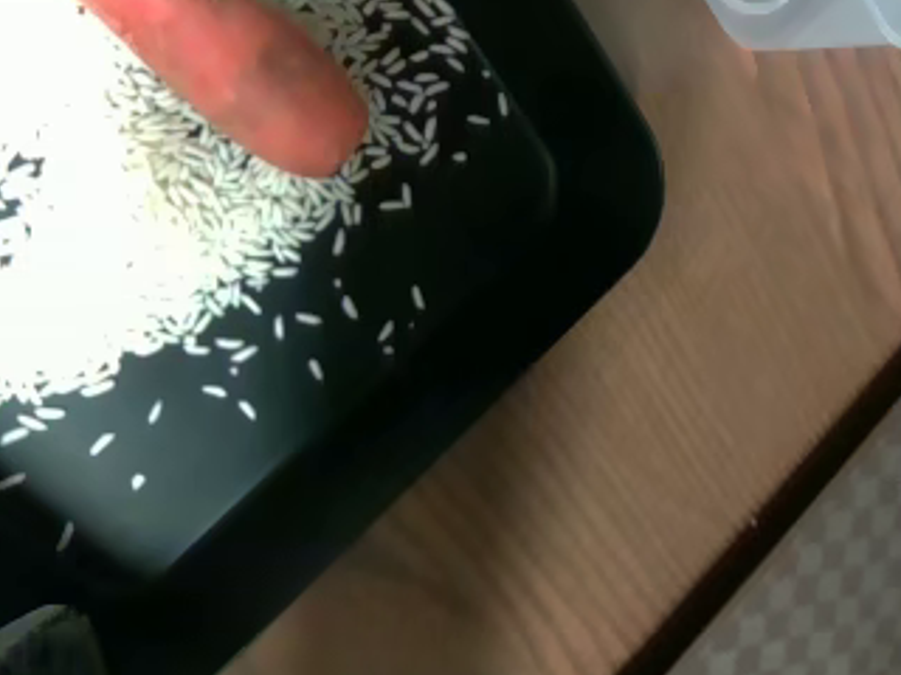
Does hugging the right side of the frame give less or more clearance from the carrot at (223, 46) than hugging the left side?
more
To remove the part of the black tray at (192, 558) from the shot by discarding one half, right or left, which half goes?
left
